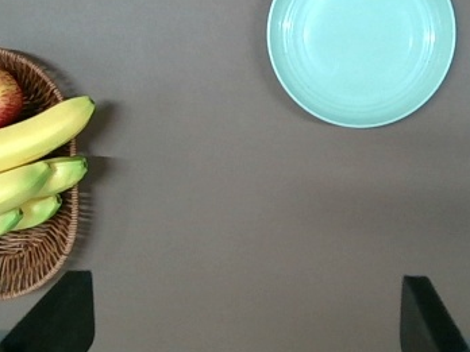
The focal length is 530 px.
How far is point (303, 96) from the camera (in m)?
0.564
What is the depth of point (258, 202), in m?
0.590
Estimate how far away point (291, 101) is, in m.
0.581
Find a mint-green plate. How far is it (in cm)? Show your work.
Location: (362, 27)
Opposite edges: (268, 33), (455, 33)
Apparent span = 455 - 268 = 187 px
Actual span: about 19.8 cm
Depth = focal length * actual span / apparent span = 530 * 19.8 / 187 = 56.1 cm
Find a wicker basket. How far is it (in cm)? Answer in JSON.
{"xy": [8, 266], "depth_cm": 58.5}
